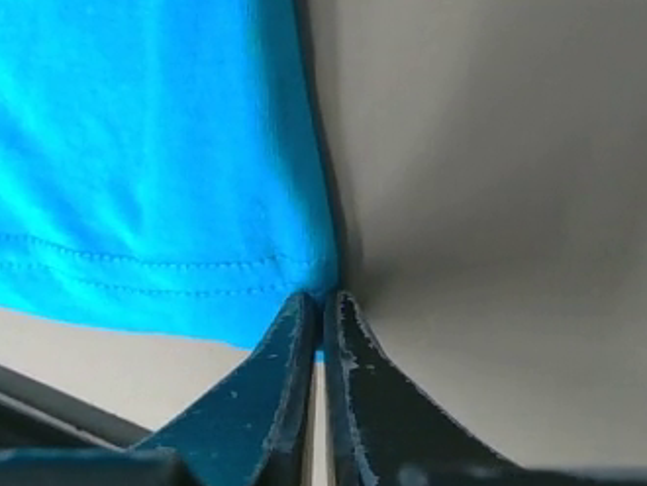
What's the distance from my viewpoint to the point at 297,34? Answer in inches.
4.9in
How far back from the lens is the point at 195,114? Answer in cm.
13.6cm
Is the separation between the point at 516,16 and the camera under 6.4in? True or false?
true
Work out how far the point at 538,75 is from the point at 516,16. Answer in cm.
0.9cm
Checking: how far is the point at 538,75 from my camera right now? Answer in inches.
4.4in
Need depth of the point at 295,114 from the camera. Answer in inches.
5.1in
